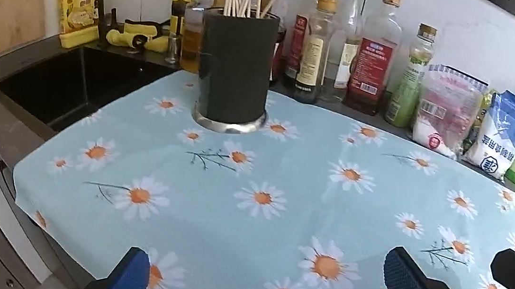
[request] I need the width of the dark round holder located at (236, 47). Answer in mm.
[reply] 98
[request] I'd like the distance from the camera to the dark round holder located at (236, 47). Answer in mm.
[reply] 344
